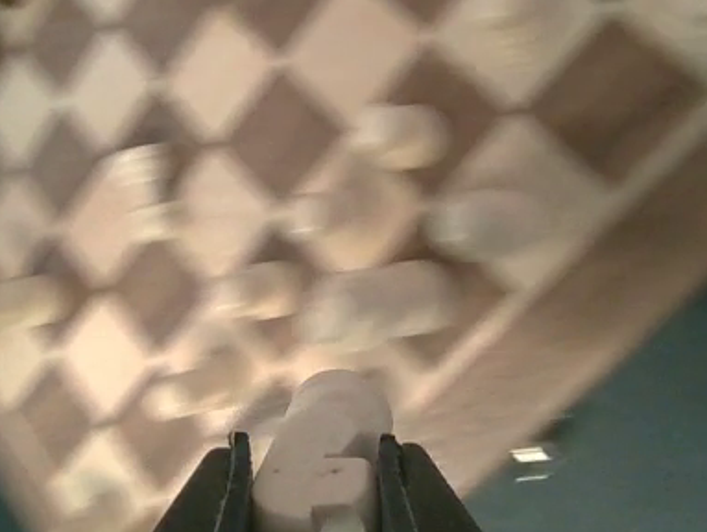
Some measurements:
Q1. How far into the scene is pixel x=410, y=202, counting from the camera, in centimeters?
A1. 18.4 centimeters

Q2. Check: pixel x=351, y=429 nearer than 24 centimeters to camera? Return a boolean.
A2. true

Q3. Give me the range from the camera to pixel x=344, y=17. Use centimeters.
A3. 19.0 centimeters

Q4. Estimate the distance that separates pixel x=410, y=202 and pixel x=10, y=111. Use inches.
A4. 5.9 inches

